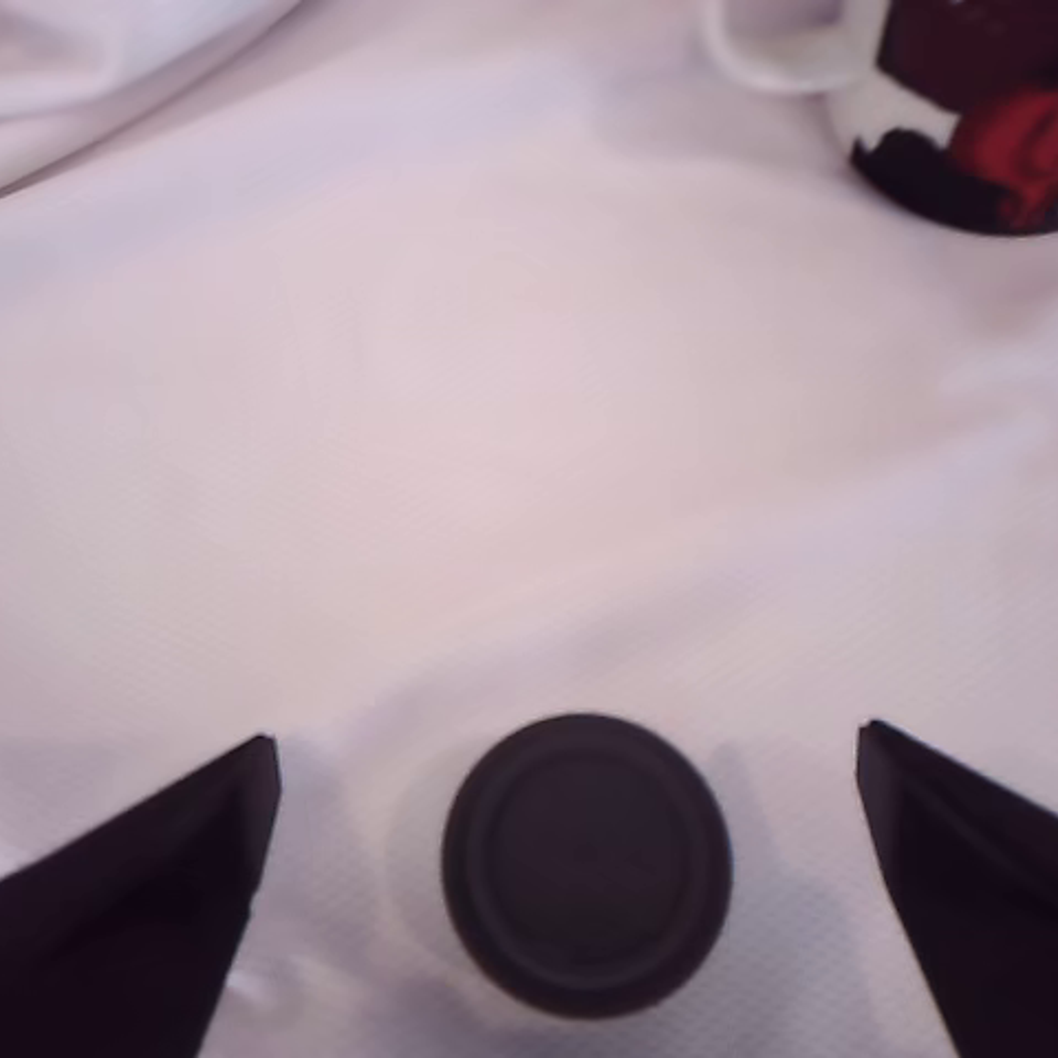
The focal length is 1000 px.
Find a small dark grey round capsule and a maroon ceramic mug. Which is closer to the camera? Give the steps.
Small dark grey round capsule: pixel (585, 862), depth ≈ 11.7 cm
Maroon ceramic mug: pixel (1003, 124), depth ≈ 18.0 cm
Depths: 11.7 < 18.0
Closer to the camera: small dark grey round capsule
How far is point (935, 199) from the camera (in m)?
0.199
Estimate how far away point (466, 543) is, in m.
0.176
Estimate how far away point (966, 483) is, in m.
0.179
